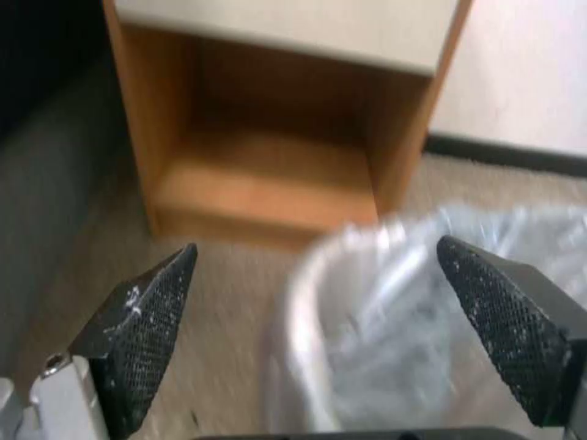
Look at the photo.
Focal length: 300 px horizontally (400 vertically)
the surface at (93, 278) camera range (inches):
18
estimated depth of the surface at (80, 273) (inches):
18
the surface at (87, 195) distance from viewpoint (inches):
20
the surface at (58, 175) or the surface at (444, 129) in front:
surface at (58, 175)
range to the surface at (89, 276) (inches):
18
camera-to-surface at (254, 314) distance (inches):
19
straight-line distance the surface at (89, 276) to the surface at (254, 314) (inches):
10
